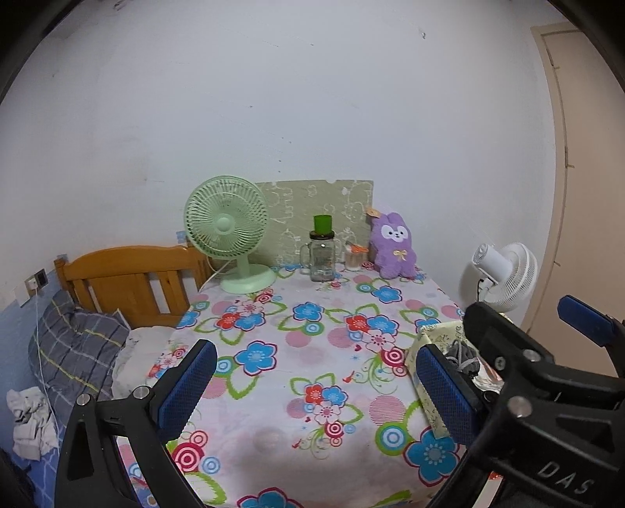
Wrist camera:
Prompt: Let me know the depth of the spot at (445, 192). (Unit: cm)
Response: 76.1 cm

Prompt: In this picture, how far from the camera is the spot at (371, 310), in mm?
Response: 564 mm

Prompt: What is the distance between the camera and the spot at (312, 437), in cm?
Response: 27.9 cm

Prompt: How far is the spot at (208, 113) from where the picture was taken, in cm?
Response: 59.6 cm

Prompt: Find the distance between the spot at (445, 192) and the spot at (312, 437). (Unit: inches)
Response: 34.0 in

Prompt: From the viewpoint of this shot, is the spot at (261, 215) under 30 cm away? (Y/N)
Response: N

